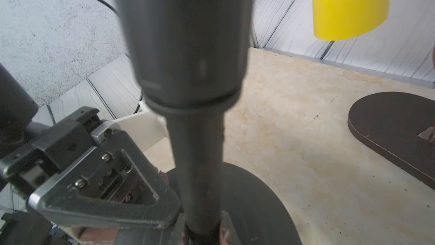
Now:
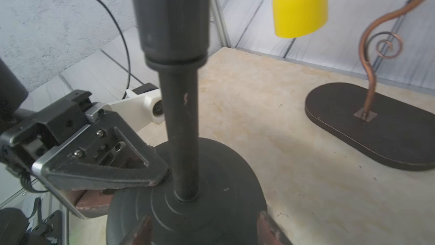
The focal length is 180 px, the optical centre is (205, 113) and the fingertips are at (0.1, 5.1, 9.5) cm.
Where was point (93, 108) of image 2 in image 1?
[100, 127]
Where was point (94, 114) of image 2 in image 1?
[100, 135]
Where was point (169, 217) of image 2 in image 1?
out of view
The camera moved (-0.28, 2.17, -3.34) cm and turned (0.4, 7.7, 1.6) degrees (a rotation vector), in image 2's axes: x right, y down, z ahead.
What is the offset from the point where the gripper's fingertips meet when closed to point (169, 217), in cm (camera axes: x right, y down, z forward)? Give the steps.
Same point in image 1: out of view, so can't triangulate
Depth: about 11.8 cm
Right of the camera: about -2.4 cm
Down from the camera: about 6.3 cm
Offset = (right, down, depth) - fingertips = (-2.4, 6.3, 11.8) - (0.1, 5.1, 9.5) = (-2.5, 1.2, 2.3) cm
Between the fingers? no
